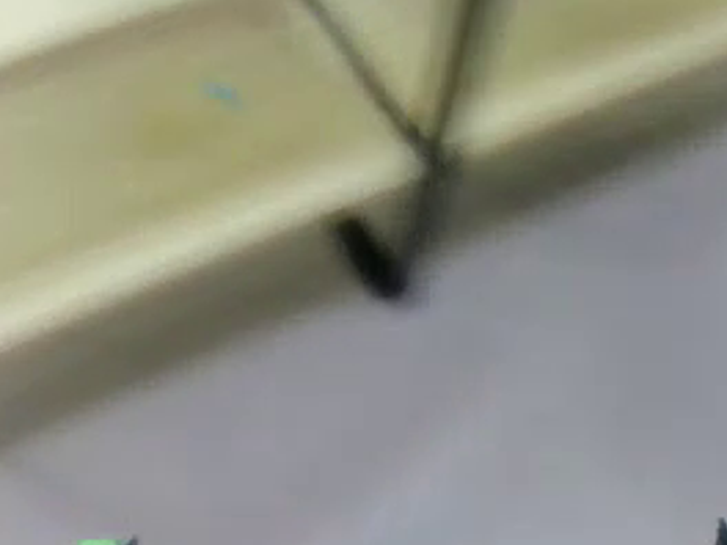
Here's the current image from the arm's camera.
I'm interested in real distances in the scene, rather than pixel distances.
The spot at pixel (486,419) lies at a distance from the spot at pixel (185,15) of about 0.376m.
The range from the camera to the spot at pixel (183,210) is 0.515m.
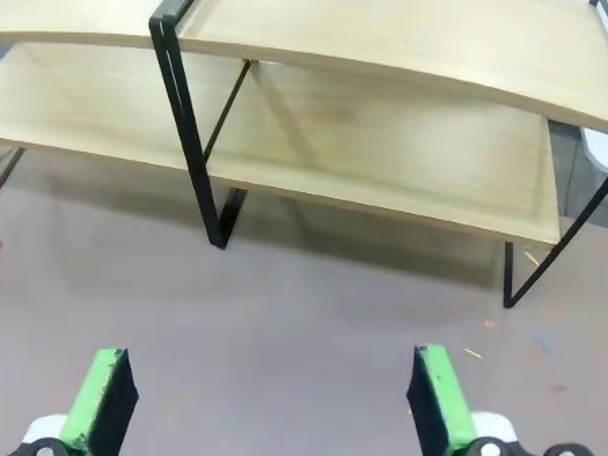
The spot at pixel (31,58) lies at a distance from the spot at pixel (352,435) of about 0.695m.
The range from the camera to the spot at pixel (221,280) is 0.630m.
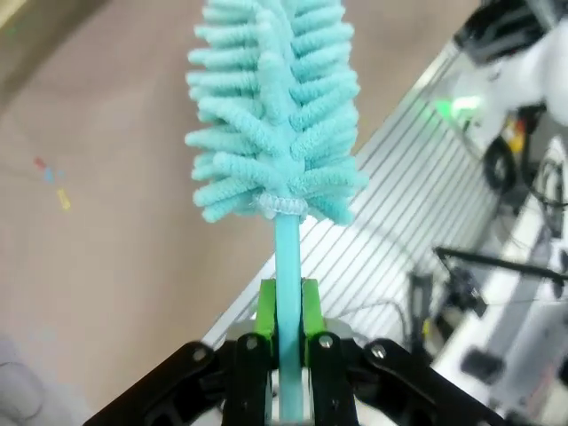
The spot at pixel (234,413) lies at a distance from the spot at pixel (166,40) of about 0.465m.
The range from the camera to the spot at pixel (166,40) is 0.390m.
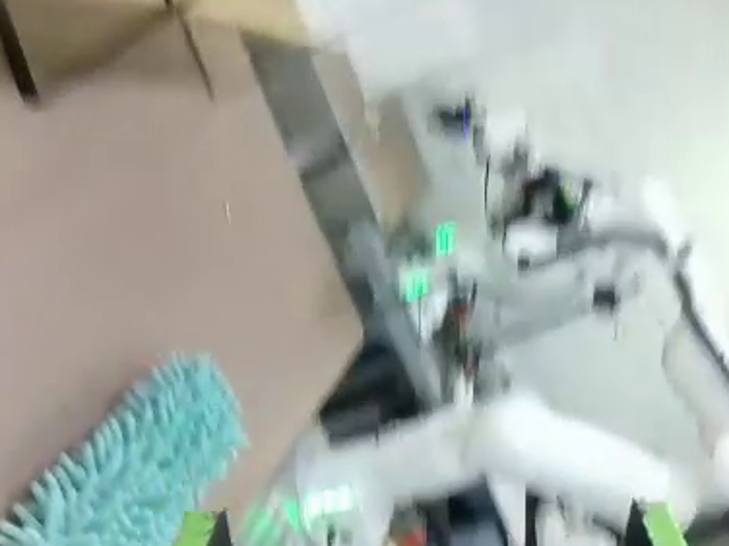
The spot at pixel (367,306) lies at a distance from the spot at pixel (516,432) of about 1.233m.
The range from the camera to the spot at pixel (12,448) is 0.427m.
